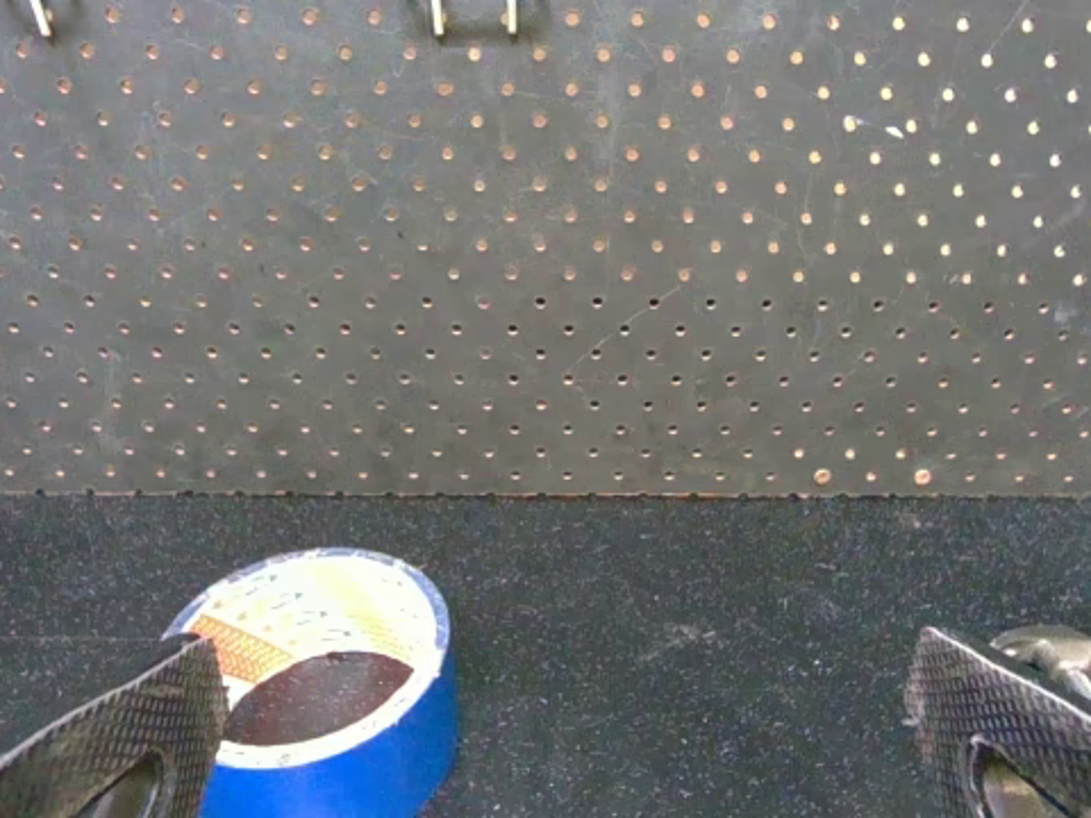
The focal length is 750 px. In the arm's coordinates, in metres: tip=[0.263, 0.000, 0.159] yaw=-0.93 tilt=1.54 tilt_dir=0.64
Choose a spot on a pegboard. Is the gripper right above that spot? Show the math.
Pegboard: at (669, 246)
Spot straight below the gripper: below the picture
Error right in the picture ≈ 0.039 m
Error up in the picture ≈ 0.250 m
Picture right, in the arm's axes = (cos(yaw), sin(yaw)) = (cos(-0.93), sin(-0.93)) = (0.598, -0.802)
Picture up, in the arm's axes = (-sin(yaw), cos(yaw)) = (0.802, 0.598)
Move = error right × picture right + error up × picture up = 0.039 × (0.598, -0.802) + 0.250 × (0.802, 0.598) = (0.224, 0.118) m
New position = tip + move = (0.263, 0.000) + (0.224, 0.118) = (0.487, 0.118) m
Length of the move = √(0.224² + 0.118²) = 0.253 m
Lined up (within 0.02 m)? 0.253 ≥ 0.02, so no
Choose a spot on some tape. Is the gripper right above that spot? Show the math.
Tape: at (321, 603)
Spot straight below the gripper: below the picture
Error right in the picture ≈ -0.095 m
Error up in the picture ≈ 0.134 m
Picture right, in the arm's axes = (cos(yaw), sin(yaw)) = (cos(-0.93), sin(-0.93)) = (0.598, -0.802)
Picture up, in the arm's axes = (-sin(yaw), cos(yaw)) = (0.802, 0.598)
Move = error right × picture right + error up × picture up = -0.095 × (0.598, -0.802) + 0.134 × (0.802, 0.598) = (0.051, 0.156) m
New position = tip + move = (0.263, 0.000) + (0.051, 0.156) = (0.314, 0.156) m
Length of the move = √(0.051² + 0.156²) = 0.164 m
Lined up (within 0.02 m)? 0.164 ≥ 0.02, so no
